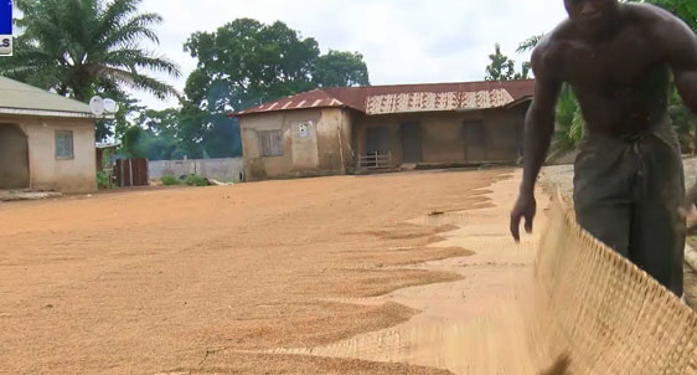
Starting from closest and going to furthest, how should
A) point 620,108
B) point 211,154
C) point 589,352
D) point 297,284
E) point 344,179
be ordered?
1. point 589,352
2. point 620,108
3. point 297,284
4. point 344,179
5. point 211,154

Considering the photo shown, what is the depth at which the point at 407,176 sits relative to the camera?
26.3 m

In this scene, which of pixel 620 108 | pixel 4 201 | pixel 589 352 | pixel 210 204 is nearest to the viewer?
pixel 589 352

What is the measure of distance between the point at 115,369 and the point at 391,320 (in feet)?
4.79

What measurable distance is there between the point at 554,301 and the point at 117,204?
15175 millimetres

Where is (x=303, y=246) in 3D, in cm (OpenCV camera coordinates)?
(-43, 55, 735)

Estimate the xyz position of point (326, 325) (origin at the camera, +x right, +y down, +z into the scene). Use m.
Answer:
(-0.11, 0.71, 3.99)

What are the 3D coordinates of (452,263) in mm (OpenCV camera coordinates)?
(792, 584, 5999)

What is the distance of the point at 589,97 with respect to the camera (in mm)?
2810

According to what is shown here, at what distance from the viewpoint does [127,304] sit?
15.6 feet

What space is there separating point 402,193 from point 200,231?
734 centimetres

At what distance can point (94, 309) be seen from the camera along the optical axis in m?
4.63

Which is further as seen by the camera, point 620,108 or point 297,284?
point 297,284

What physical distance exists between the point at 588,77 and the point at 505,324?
3.57 ft

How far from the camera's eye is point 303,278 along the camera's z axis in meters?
5.45

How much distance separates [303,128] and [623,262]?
30.6 m

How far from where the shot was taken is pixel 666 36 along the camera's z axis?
2.53 m

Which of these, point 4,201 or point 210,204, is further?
point 4,201

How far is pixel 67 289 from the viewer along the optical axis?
5370 mm

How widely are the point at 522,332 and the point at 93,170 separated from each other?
24508 mm

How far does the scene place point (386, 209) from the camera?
1167cm

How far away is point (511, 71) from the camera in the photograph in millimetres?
46078
